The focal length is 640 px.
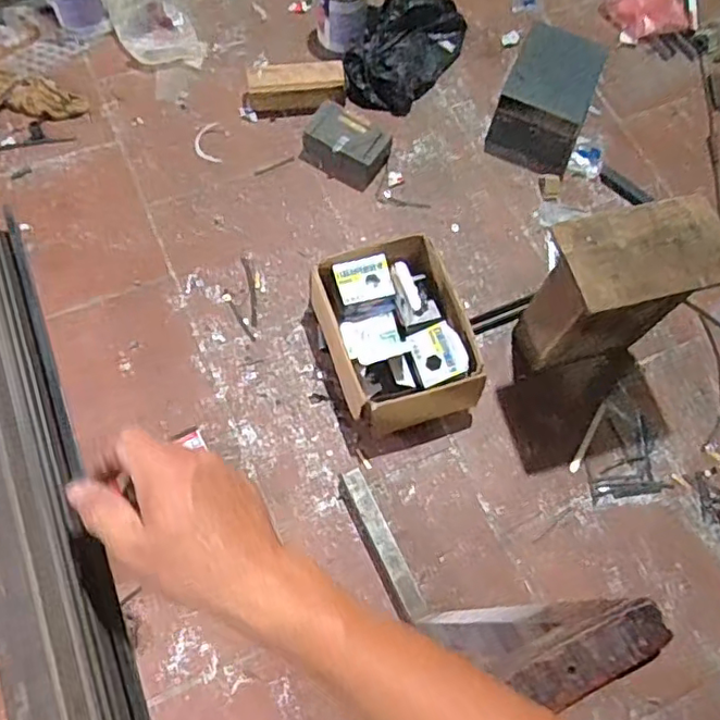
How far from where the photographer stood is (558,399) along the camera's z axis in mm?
1361

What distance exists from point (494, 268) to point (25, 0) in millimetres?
1402

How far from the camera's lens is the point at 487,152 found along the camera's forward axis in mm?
1614

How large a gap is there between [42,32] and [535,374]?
151.1cm

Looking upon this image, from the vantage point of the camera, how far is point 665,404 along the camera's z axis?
1.402m

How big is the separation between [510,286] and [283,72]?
0.742 m

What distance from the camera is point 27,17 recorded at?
1.702m

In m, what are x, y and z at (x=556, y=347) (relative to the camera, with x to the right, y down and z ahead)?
(0.377, -0.023, 1.235)

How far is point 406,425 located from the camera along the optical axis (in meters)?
1.321

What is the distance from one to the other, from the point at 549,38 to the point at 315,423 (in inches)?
40.02

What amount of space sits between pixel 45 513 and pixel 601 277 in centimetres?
93.0

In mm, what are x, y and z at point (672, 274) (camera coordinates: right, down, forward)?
(541, -147, 1113)

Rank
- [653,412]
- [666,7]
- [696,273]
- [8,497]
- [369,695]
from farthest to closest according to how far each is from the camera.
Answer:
[666,7] > [653,412] > [696,273] > [8,497] > [369,695]

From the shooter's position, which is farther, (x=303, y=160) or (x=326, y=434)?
(x=303, y=160)

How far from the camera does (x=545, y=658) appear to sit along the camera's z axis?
40.7cm

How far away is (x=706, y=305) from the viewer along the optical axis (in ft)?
4.894

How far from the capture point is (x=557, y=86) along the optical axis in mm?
1517

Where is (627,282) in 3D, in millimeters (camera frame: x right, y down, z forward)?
(453, -131, 1093)

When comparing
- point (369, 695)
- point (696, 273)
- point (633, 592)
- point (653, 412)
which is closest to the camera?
point (369, 695)

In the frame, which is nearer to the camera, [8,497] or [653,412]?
[8,497]

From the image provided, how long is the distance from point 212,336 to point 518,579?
80.8 centimetres

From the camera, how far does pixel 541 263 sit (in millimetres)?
1495

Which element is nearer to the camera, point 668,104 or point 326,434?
point 326,434
